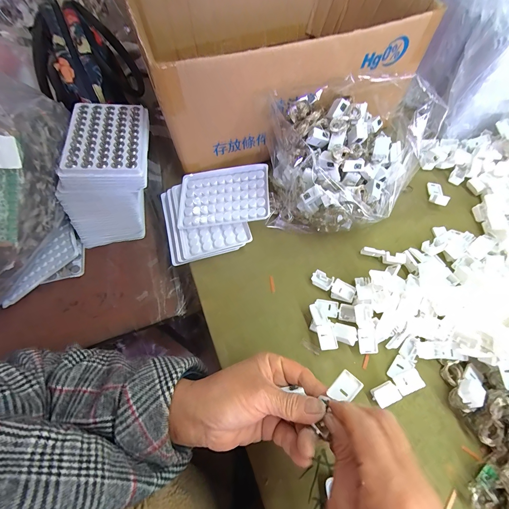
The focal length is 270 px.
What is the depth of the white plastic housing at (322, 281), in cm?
35.2
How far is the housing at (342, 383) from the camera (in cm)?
22.9
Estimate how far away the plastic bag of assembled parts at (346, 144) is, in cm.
36.4
